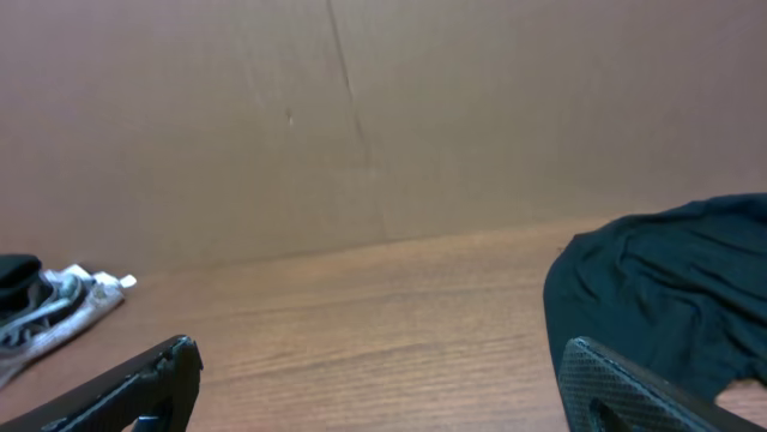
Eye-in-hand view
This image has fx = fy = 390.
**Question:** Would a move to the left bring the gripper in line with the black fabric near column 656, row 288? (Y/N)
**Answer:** N

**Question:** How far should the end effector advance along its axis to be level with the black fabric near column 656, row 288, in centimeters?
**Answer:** 26.9cm

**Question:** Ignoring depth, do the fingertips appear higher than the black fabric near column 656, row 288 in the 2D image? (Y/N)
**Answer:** N

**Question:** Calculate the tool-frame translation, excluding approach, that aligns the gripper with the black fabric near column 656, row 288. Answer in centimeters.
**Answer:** right 29.0cm and down 16.9cm

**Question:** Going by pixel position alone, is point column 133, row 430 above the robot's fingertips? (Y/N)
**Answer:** N

